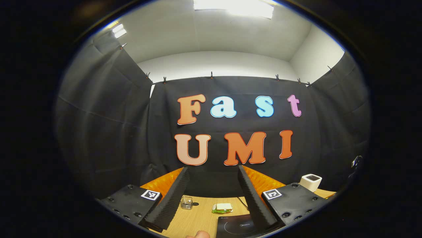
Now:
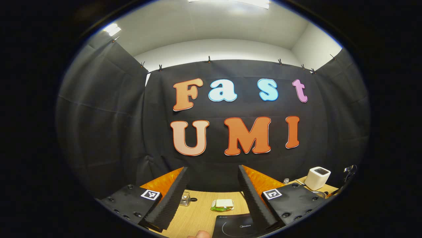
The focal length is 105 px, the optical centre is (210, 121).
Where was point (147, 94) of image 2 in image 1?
[152, 105]
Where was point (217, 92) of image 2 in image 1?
[218, 109]
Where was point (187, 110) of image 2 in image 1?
[190, 124]
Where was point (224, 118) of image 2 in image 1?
[224, 133]
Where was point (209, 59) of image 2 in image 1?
[211, 74]
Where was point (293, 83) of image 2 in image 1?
[288, 99]
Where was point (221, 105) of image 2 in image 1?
[221, 121]
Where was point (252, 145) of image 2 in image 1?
[249, 157]
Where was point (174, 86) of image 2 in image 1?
[179, 100]
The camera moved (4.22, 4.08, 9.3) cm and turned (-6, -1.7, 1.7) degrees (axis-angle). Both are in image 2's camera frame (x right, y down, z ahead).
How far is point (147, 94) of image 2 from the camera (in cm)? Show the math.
In image 1: (152, 105)
Lens distortion: too large to triangulate
Depth by eye ≈ 92.6 cm
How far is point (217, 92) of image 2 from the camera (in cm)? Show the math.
In image 1: (218, 109)
Lens distortion: small
Corrected for the turn = (218, 109) rotated by (6, 1.7, -1.7) degrees = (221, 97)
Parallax in y = 97 - 92 = 5 px, too small to triangulate
Depth by eye ≈ 87.7 cm
